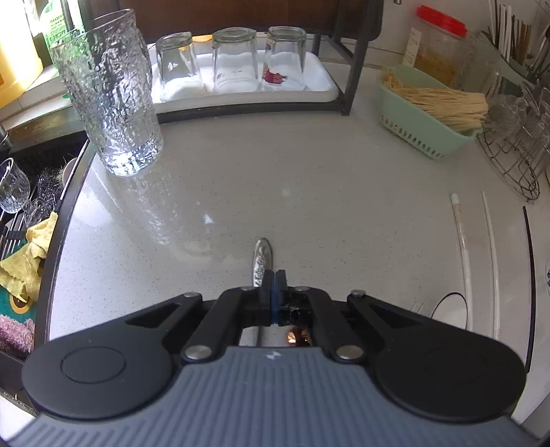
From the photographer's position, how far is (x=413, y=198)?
241 mm

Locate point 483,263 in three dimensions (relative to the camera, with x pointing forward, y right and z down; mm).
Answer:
(203, 222, 50)

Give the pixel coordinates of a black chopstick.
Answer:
(529,248)

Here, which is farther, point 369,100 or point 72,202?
point 369,100

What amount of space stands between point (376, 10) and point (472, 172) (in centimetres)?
24.5

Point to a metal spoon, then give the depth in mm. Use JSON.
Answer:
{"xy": [260, 256], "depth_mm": 199}

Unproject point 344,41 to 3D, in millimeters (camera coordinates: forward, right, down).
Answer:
(369, 124, -312)

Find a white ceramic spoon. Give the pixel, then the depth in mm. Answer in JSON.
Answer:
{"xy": [450, 306], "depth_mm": 158}

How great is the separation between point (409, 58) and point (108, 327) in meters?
0.49

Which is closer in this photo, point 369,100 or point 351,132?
point 351,132

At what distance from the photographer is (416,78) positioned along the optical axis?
0.30 meters

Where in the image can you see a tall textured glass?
(110, 93)

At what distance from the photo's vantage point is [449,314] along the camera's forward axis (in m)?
0.16

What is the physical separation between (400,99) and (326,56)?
9.01 inches

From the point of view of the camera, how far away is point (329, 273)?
0.20 metres

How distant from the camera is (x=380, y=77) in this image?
255mm

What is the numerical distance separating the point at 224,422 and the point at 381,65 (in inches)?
21.38

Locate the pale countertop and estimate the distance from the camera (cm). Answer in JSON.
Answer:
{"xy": [275, 179], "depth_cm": 24.2}

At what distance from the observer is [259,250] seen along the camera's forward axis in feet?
0.66

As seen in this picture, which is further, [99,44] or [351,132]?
[351,132]

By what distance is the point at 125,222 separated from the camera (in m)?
0.21

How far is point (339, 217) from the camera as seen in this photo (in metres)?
0.22
